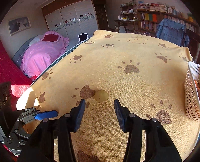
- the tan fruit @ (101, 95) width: 0.032m
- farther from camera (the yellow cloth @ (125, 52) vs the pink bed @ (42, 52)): the pink bed
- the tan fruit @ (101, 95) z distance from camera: 0.159m
